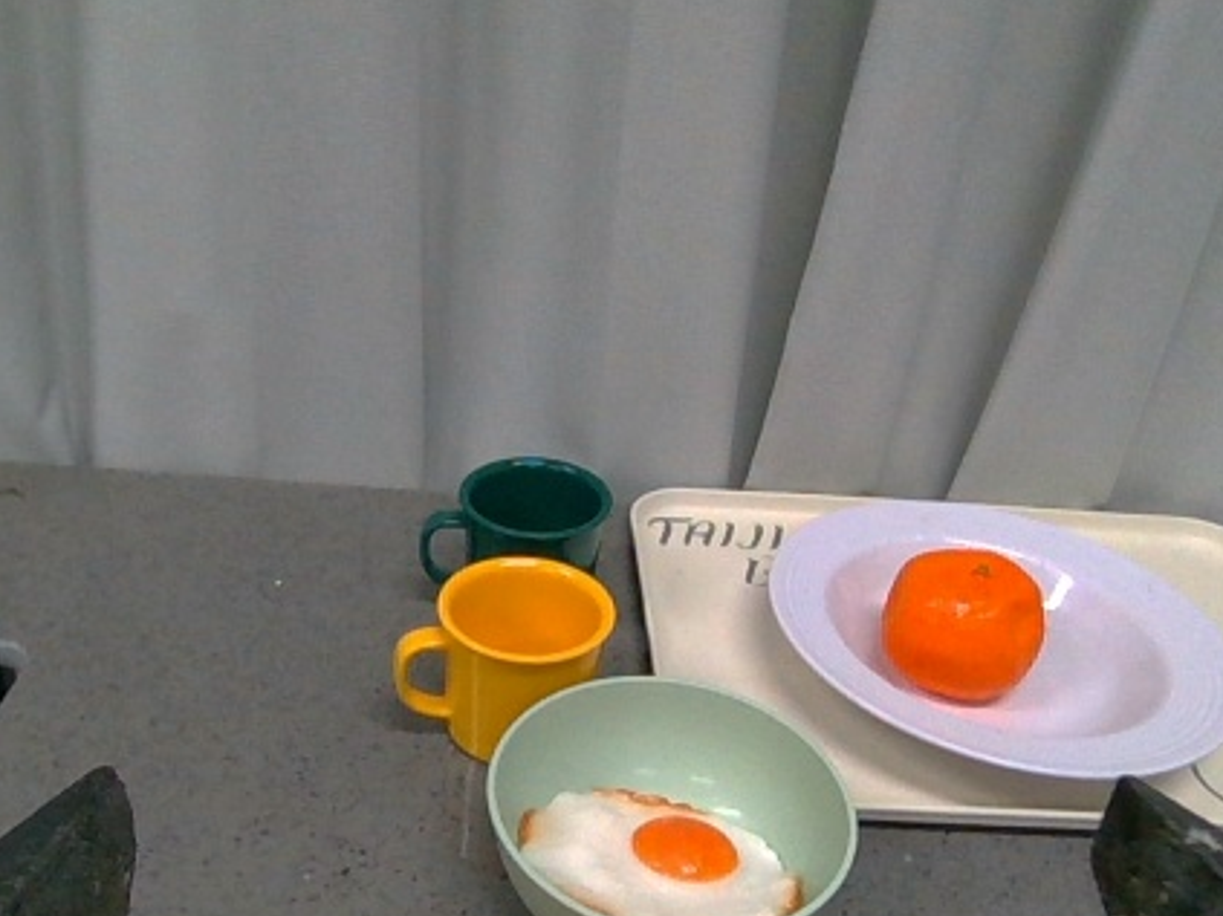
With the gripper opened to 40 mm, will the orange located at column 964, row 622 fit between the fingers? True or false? False.
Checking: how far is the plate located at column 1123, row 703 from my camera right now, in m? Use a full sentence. Seen from the camera, the plate located at column 1123, row 703 lies at a depth of 0.577 m.
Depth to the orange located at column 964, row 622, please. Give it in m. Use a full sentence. The orange located at column 964, row 622 is at a depth of 0.538 m.
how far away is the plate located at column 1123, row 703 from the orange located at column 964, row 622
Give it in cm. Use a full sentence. The distance from the orange located at column 964, row 622 to the plate located at column 1123, row 703 is 11.2 cm.
